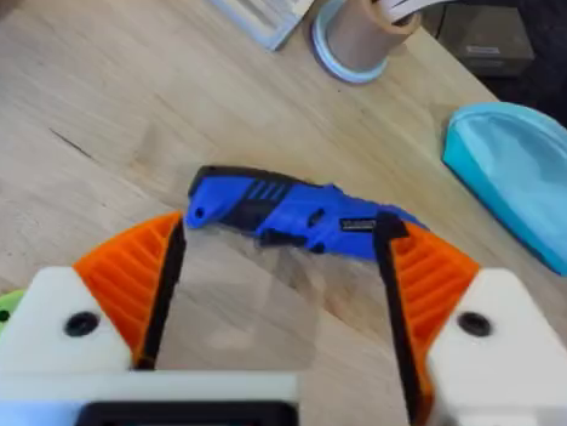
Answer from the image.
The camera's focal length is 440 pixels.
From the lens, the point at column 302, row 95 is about 15.0 inches away.
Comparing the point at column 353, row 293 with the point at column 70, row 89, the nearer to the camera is the point at column 70, row 89.
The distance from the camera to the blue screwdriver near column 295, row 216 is 11.8 inches.
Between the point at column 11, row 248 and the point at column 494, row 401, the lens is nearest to the point at column 494, row 401.
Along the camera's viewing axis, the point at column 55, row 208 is 10.9 inches out.
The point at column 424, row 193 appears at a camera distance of 16.7 inches.
